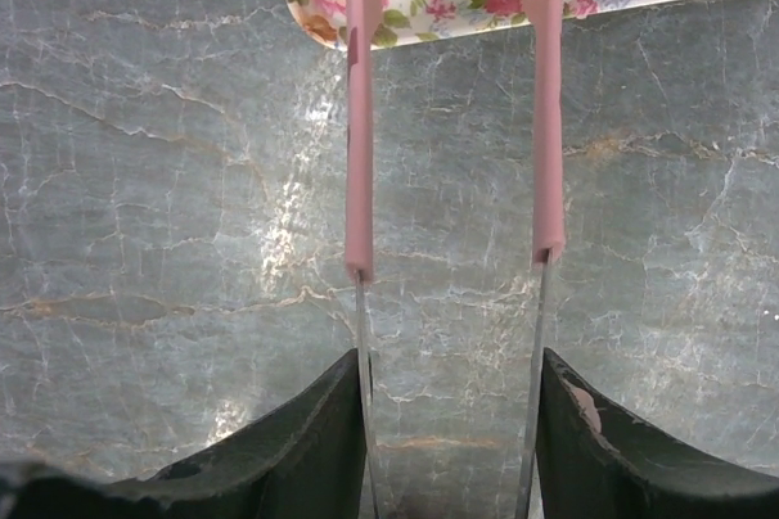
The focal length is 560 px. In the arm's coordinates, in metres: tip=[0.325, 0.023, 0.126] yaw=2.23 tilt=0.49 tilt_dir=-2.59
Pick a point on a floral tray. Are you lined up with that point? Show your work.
Floral tray: pixel (431, 12)
Going straight down, the gripper lands at: (436, 235)
Gap right in the image ≈ -0.001 m
Gap up in the image ≈ 0.092 m
Image right, in the arm's axes = (cos(yaw), sin(yaw)) = (cos(2.23), sin(2.23)) = (-0.612, 0.790)
Image up, in the arm's axes = (-sin(yaw), cos(yaw)) = (-0.790, -0.612)
Move = gap right × image right + gap up × image up = -0.001 × (-0.612, 0.790) + 0.092 × (-0.790, -0.612) = (-0.072, -0.057) m
New position = tip + move = (0.325, 0.023) + (-0.072, -0.057) = (0.253, -0.034) m
Length of the move = √((-0.072)² + (-0.057)²) = 0.092 m
Lined up (within 0.02 m)? 0.092 ≥ 0.02, so no
